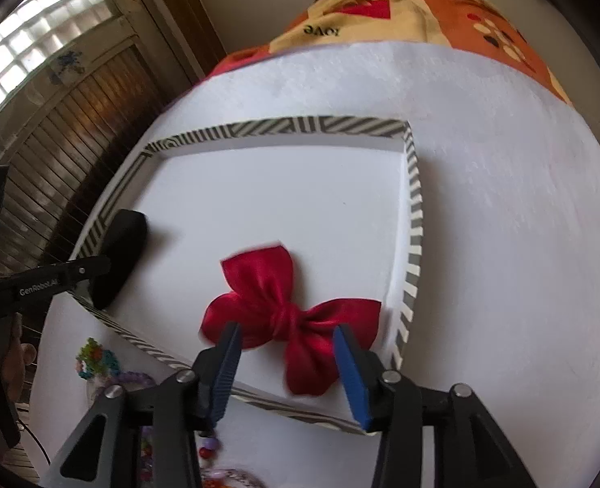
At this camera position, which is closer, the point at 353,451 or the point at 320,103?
the point at 353,451

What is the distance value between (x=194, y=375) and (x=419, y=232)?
129mm

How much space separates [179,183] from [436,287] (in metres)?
0.276

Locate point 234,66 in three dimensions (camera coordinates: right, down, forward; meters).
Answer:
(-0.092, -0.271, 0.297)

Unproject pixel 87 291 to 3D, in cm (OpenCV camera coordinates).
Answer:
(-24.3, 4.9, 20.3)

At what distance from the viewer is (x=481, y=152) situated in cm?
18.8

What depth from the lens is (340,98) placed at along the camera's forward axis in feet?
0.772

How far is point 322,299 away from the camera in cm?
15.8

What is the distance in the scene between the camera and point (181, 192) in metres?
0.249

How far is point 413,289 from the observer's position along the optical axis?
11.4cm

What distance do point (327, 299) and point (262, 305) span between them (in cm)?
4.3

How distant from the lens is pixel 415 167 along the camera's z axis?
0.503 feet

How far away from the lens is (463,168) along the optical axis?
187 mm

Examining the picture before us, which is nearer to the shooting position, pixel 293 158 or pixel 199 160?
pixel 293 158

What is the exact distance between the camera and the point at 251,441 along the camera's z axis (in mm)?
117

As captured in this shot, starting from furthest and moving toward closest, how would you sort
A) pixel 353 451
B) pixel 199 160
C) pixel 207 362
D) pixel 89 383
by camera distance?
pixel 199 160, pixel 89 383, pixel 353 451, pixel 207 362

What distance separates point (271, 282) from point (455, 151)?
210 millimetres
